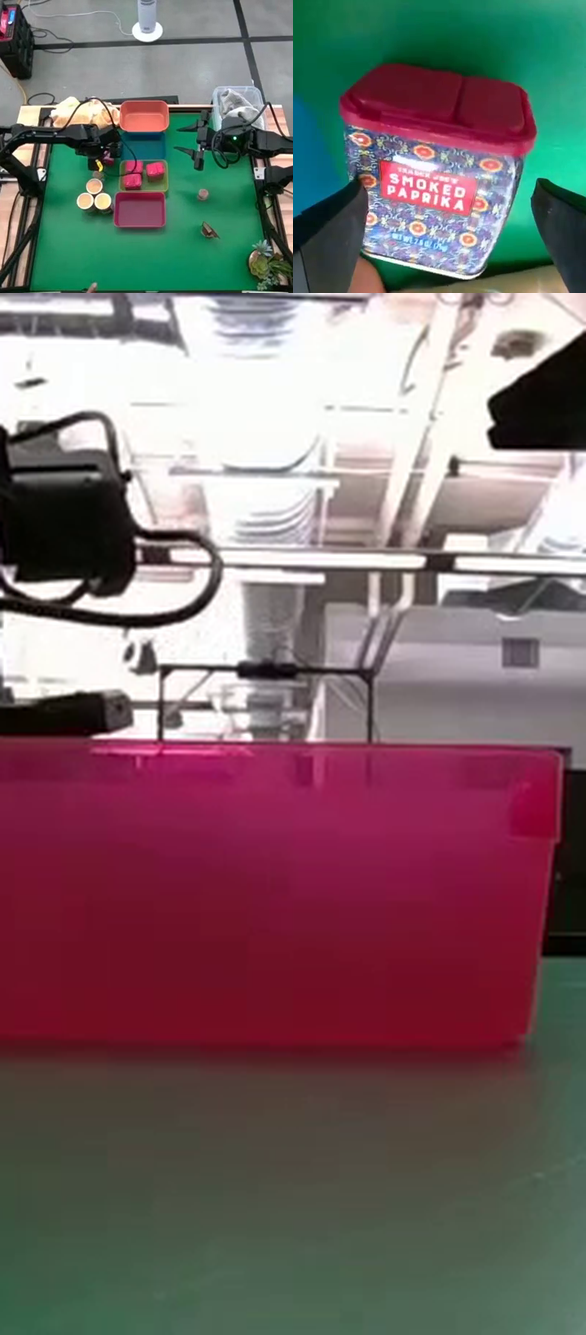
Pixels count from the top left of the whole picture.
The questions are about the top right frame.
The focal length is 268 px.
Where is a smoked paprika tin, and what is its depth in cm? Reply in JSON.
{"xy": [434, 169], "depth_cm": 9.6}
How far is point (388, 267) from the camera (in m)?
0.23
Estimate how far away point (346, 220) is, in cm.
8.1
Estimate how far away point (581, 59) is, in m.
0.12
